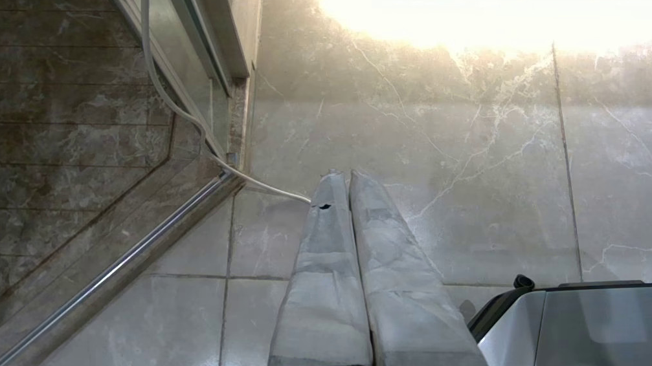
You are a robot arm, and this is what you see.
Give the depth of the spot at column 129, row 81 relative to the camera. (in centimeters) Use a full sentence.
In camera coordinates, the spot at column 129, row 81 has a depth of 73.1 centimeters.
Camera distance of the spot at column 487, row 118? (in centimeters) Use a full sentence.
The z-distance from the camera to the spot at column 487, row 118 is 75.7 centimeters.
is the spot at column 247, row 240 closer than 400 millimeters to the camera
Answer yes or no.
No.
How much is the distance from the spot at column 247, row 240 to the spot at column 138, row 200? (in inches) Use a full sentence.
The straight-line distance between the spot at column 247, row 240 and the spot at column 138, row 200 is 7.2 inches.
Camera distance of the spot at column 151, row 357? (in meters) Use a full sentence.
In this image, the depth of the spot at column 151, row 357 is roughly 0.608 meters.
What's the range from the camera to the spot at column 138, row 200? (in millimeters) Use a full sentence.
In this image, the depth of the spot at column 138, row 200 is roughly 660 millimeters.
